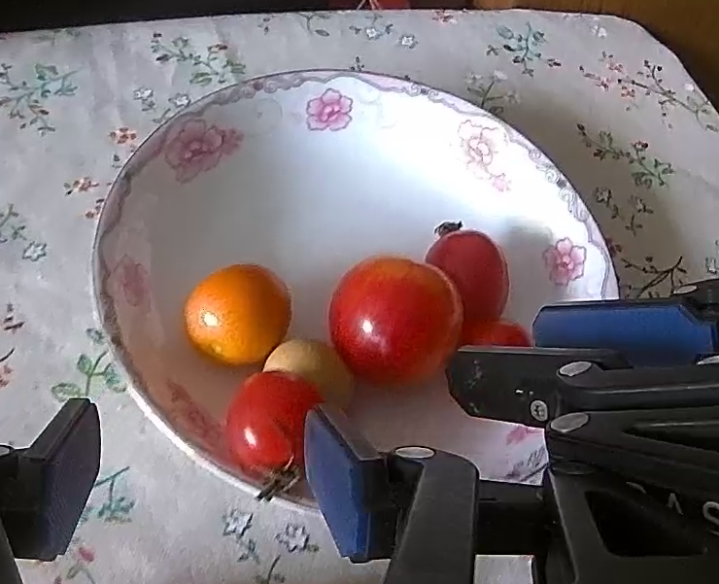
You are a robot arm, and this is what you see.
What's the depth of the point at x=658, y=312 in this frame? 6.9 inches
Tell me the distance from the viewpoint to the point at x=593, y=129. 13.7 inches
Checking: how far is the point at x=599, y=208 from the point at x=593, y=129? 2.1 inches
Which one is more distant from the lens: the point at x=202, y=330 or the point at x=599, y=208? the point at x=599, y=208
